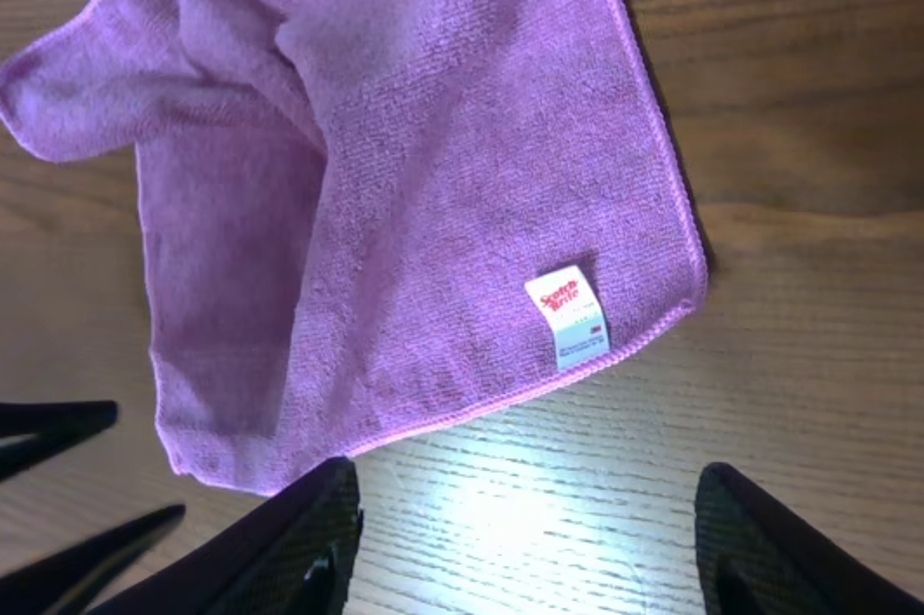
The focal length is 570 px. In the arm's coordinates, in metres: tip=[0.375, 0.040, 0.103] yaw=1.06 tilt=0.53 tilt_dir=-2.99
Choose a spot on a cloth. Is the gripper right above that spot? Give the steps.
Cloth: at (403, 148)
Where the gripper would land: (633, 392)
Gap right in the image ≈ -0.077 m
Gap up in the image ≈ 0.085 m
Image right, in the arm's axes = (cos(yaw), sin(yaw)) = (cos(1.06), sin(1.06)) = (0.489, 0.872)
Image up, in the arm's axes = (-sin(yaw), cos(yaw)) = (-0.872, 0.489)
Move = gap right × image right + gap up × image up = -0.077 × (0.489, 0.872) + 0.085 × (-0.872, 0.489) = (-0.112, -0.026) m
Goal = tip + move = (0.375, 0.040) + (-0.112, -0.026) = (0.263, 0.014) m
Length of the move = √((-0.112)² + (-0.026)²) = 0.115 m
Lined up (within 0.02 m)? 0.115 ≥ 0.02, so no
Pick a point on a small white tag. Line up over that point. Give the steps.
Small white tag: at (561, 294)
Where the gripper would land: (633, 392)
Gap right in the image ≈ -0.026 m
Gap up in the image ≈ 0.035 m
Image right, in the arm's axes = (cos(yaw), sin(yaw)) = (cos(1.06), sin(1.06)) = (0.489, 0.872)
Image up, in the arm's axes = (-sin(yaw), cos(yaw)) = (-0.872, 0.489)
Move = gap right × image right + gap up × image up = -0.026 × (0.489, 0.872) + 0.035 × (-0.872, 0.489) = (-0.043, -0.006) m
Goal = tip + move = (0.375, 0.040) + (-0.043, -0.006) = (0.332, 0.034) m
Length of the move = √((-0.043)² + (-0.006)²) = 0.043 m
Lined up before the move (within 0.02 m)? 0.043 ≥ 0.02, so no
